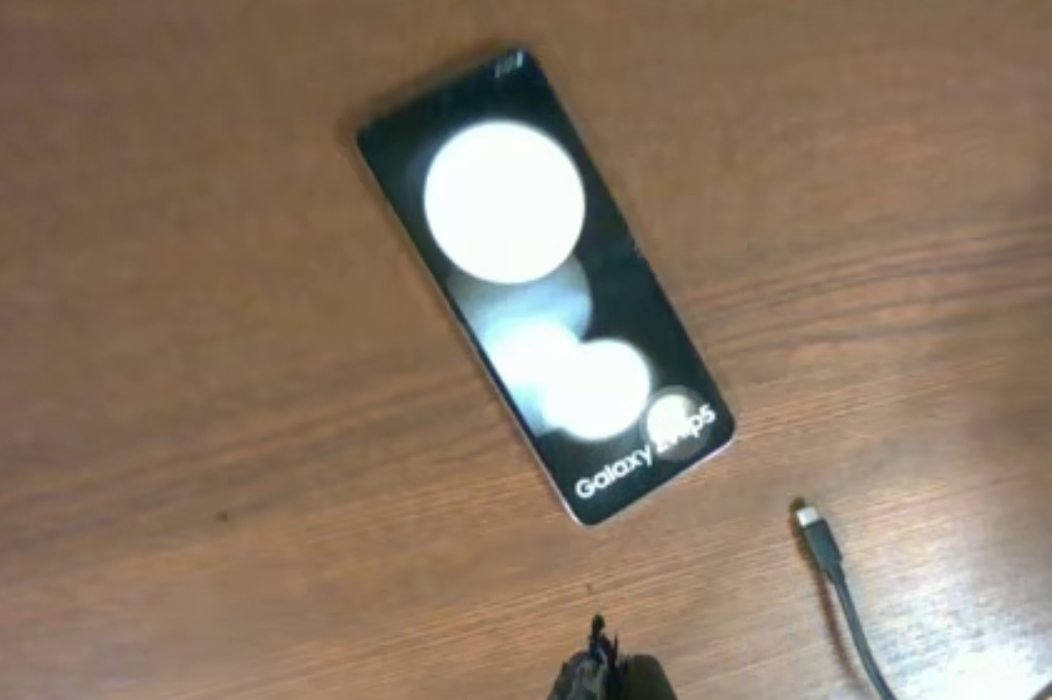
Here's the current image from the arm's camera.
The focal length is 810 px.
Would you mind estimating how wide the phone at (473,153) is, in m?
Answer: 0.071 metres
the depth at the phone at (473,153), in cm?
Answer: 29.2 centimetres
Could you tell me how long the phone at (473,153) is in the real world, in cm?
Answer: 16.5 centimetres
